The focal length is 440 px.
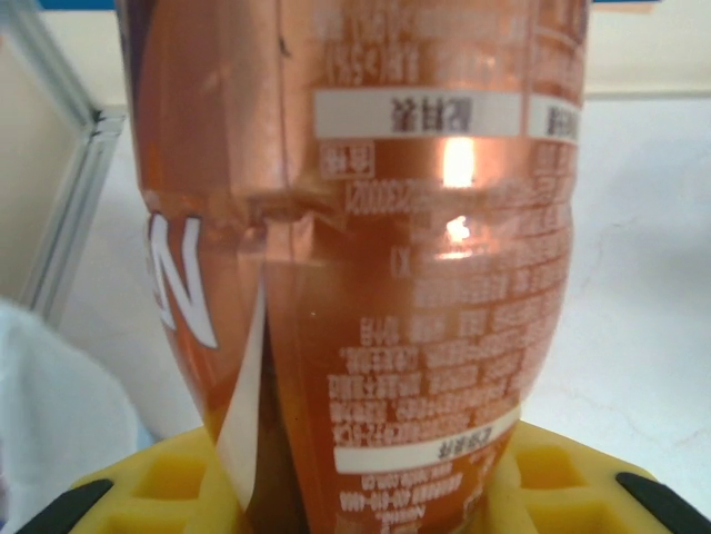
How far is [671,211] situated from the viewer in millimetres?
554

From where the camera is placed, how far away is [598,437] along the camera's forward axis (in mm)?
415

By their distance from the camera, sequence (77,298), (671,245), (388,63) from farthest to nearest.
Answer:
(671,245) → (77,298) → (388,63)

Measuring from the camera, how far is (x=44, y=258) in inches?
20.88

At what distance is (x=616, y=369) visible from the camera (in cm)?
44.9

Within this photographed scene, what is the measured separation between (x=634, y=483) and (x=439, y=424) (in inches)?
1.21

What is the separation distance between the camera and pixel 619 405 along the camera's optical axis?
43.1cm

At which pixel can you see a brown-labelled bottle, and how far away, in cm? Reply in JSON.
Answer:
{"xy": [367, 256], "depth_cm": 5.0}

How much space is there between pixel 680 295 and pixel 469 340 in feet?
1.858

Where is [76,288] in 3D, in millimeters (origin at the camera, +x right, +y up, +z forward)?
(-317, -25, 490)

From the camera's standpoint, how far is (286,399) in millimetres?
53

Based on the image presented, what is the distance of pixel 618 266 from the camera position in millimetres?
512

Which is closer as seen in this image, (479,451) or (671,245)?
(479,451)

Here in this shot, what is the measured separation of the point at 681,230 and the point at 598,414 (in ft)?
0.909

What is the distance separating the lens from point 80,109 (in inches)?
25.09

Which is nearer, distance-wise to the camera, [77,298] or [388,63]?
[388,63]

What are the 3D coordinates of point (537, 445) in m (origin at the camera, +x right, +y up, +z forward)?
(0.030, -0.030, 0.072)

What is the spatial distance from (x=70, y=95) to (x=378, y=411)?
74.5 cm
